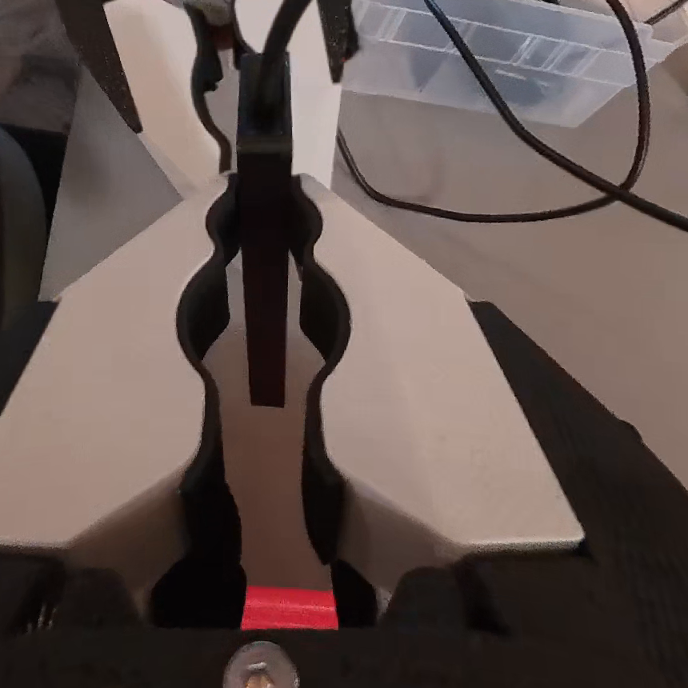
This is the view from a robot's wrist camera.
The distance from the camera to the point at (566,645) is 64 mm.
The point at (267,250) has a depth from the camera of 129 mm.
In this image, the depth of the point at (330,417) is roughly 81 mm.
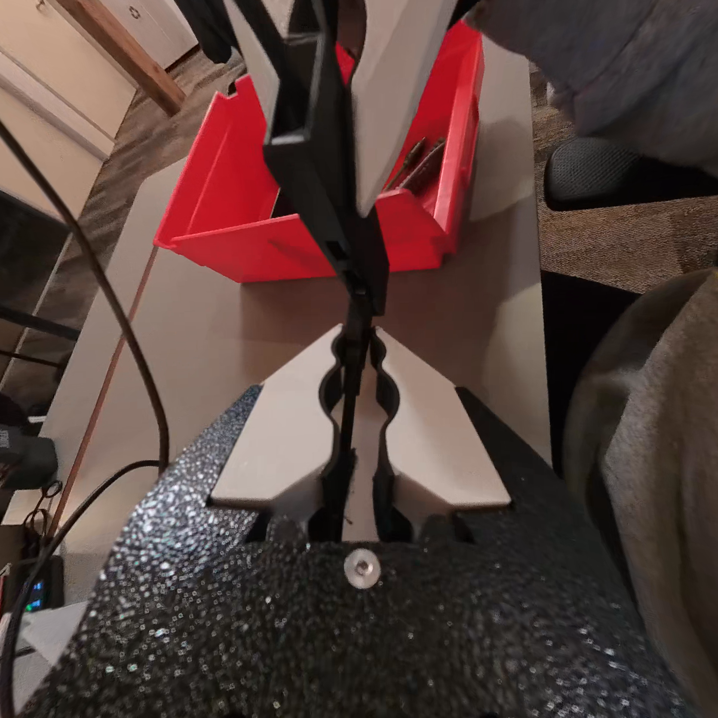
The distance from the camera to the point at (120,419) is 421 mm.
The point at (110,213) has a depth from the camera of 2838 mm.
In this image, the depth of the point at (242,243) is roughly 277 mm.
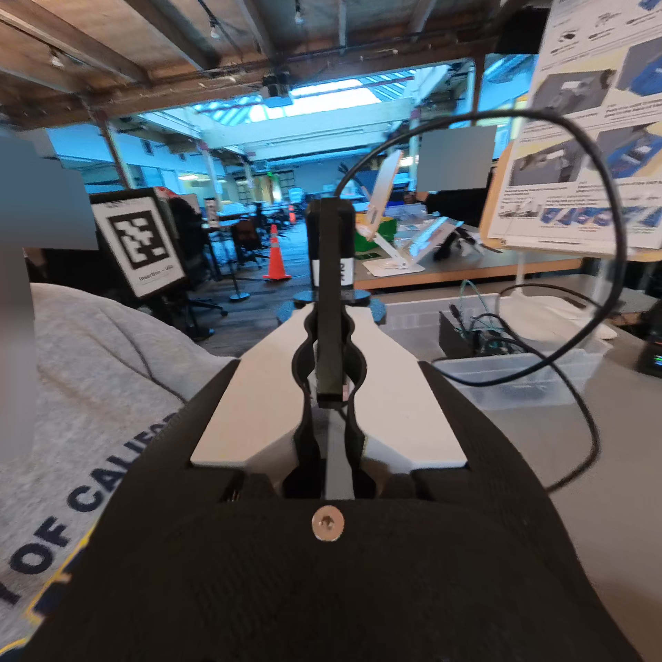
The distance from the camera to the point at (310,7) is 3968 mm.
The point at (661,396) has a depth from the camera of 393 mm.
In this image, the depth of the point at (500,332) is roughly 483 mm.
